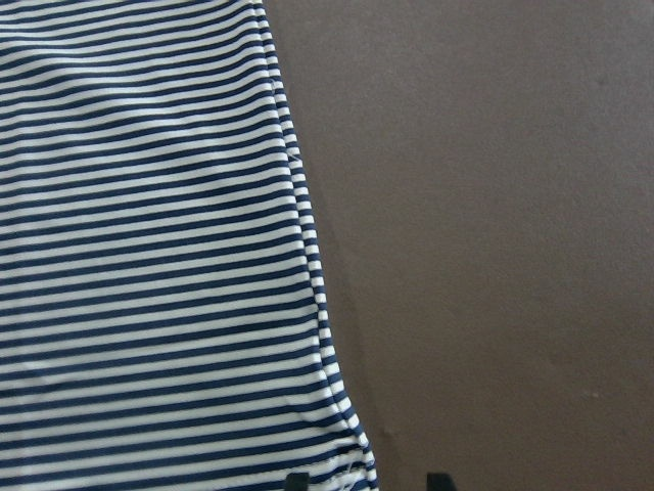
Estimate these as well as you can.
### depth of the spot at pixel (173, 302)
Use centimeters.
Around 19 centimeters

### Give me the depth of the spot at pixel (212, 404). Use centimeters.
Around 18 centimeters

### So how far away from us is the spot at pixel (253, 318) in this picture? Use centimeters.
Around 18 centimeters

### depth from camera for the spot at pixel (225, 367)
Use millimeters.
Around 179 millimeters

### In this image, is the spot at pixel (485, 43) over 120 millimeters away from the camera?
Yes

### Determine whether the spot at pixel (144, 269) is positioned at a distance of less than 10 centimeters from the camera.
No

